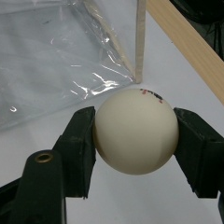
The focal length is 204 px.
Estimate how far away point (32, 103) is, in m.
0.271
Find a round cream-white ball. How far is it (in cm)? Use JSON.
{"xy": [135, 131], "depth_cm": 7.8}
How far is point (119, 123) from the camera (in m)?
0.080
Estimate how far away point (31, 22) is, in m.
0.337
